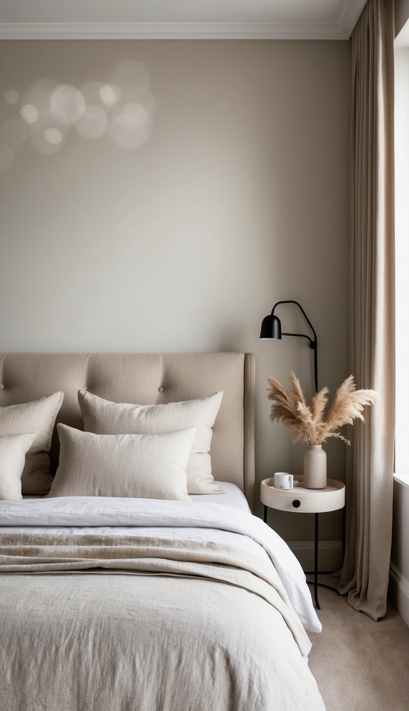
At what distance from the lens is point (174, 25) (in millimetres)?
2885

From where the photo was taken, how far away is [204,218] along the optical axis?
2947 millimetres

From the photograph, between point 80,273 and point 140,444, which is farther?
point 80,273

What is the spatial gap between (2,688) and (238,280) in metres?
2.19

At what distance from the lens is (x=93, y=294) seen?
2951 mm

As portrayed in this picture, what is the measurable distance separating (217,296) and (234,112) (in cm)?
100

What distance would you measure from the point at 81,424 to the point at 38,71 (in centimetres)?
191

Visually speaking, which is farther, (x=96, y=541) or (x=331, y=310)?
(x=331, y=310)

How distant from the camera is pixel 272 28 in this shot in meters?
2.89

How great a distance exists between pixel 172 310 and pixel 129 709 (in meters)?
2.05

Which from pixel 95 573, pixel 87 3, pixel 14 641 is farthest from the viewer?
pixel 87 3

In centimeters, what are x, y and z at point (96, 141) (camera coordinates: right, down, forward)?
(-59, -116, 295)

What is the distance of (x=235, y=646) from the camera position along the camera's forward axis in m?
1.22

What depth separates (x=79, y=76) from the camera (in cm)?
294

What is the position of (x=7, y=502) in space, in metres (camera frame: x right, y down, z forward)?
(-0.71, 0.53, 1.96)

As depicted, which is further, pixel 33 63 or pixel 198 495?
pixel 33 63

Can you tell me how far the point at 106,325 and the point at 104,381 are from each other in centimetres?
34

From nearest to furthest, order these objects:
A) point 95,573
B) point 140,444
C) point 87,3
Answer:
point 95,573 → point 140,444 → point 87,3

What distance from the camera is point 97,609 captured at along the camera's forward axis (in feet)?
4.24

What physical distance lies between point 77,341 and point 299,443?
51.9 inches

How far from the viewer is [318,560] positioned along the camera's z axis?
2922 mm

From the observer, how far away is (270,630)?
4.24 ft

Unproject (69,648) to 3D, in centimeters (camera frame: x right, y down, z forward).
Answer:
(-30, 65, 122)
